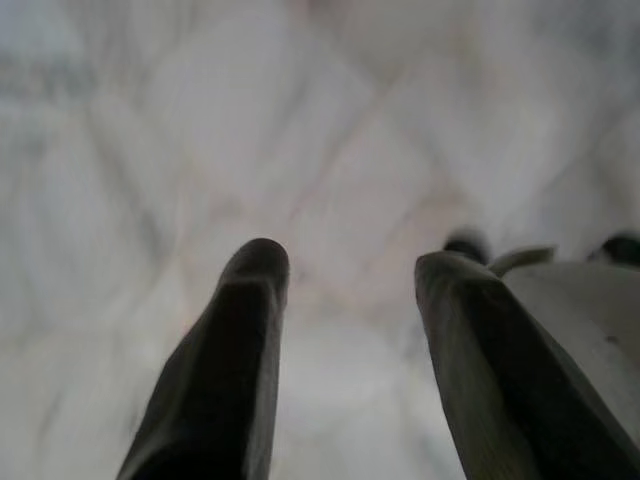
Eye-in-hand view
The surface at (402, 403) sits 638 mm from the camera.
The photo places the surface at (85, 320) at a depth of 807 mm.
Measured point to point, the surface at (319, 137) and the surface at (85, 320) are 594 mm apart.
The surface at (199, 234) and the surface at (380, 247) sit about 306 mm from each other.
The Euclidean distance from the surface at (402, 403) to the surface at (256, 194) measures 407 mm.
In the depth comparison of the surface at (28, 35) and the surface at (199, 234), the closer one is the surface at (199, 234).
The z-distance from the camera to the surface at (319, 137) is 637 mm.
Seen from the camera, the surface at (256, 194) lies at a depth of 659 mm.
